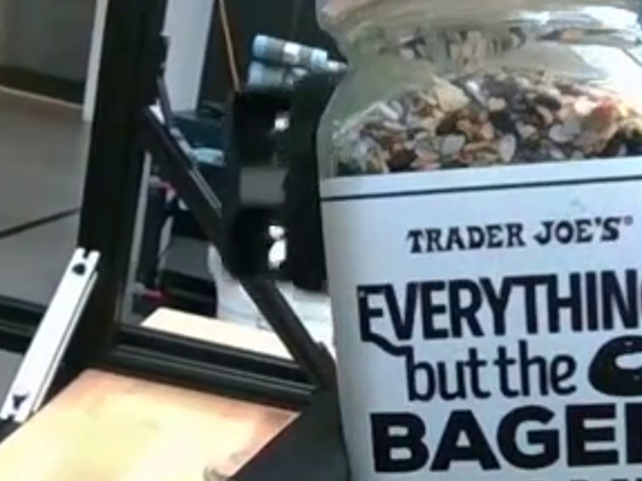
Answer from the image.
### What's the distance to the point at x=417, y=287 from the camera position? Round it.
3 in.

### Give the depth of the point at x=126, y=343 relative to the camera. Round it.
I'd say 28 in.

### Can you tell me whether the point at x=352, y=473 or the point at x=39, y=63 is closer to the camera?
The point at x=352, y=473.

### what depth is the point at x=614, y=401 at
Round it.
Depth: 3 in.

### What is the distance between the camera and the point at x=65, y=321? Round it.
25 in.

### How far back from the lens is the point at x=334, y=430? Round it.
The camera is 3 in from the point at x=334, y=430.

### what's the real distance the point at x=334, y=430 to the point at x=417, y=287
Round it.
approx 1 in

